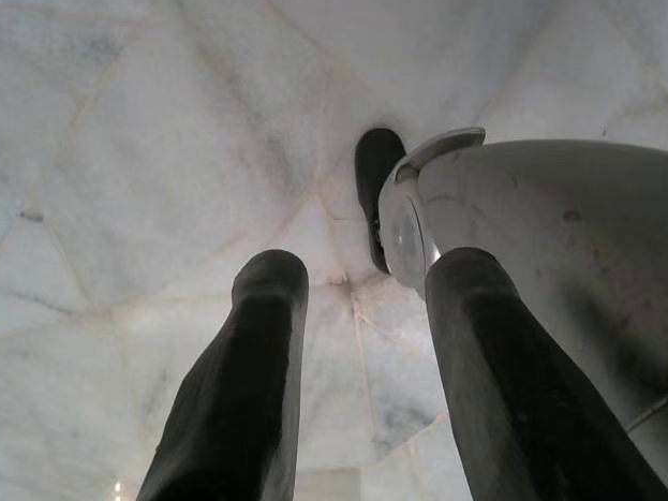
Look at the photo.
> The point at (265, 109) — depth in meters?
About 0.557 m.
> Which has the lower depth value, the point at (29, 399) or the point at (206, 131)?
The point at (206, 131).
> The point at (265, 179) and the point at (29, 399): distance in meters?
About 0.509 m.
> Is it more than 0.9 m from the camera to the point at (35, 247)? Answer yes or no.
No.
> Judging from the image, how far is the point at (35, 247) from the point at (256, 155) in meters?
About 0.343 m.
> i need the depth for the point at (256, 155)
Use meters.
About 0.571 m.
